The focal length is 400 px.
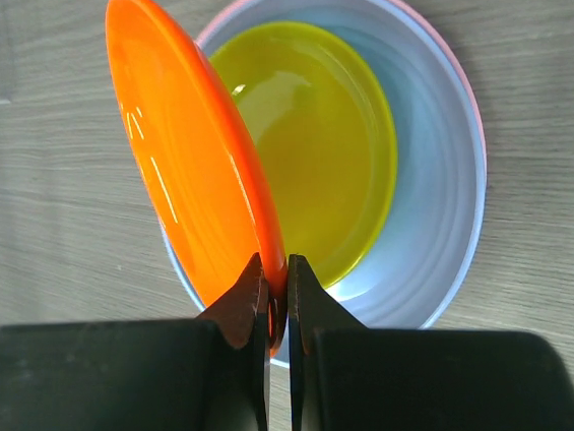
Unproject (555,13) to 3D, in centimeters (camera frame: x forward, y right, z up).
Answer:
(16.6, 11.4, 8.5)

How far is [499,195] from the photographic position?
18.9 centimetres

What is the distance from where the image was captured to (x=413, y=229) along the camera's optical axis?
0.200 meters

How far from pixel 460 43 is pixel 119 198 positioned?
0.282 meters

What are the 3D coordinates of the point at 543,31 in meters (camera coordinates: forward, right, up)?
(0.169, 0.110, 0.080)

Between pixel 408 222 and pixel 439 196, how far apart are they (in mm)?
19

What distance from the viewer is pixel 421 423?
0.029 m

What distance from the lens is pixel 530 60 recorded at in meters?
0.173

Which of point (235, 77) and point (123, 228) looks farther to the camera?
point (123, 228)

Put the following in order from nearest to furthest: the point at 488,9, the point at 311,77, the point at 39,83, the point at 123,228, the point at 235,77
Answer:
the point at 488,9, the point at 311,77, the point at 235,77, the point at 123,228, the point at 39,83

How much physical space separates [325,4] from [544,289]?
17.2cm

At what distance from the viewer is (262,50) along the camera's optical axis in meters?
0.217

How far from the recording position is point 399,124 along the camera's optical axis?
0.647ft

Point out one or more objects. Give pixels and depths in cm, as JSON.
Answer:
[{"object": "lime green plate", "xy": [317, 143], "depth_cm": 21.8}, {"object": "orange plate", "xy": [182, 164], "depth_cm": 19.4}, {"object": "light blue plate", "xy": [426, 155], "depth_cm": 19.2}]

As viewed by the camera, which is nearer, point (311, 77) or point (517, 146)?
point (517, 146)

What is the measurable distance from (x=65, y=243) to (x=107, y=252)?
0.224 feet

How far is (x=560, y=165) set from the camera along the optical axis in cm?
17.4

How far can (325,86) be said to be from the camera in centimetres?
20.7
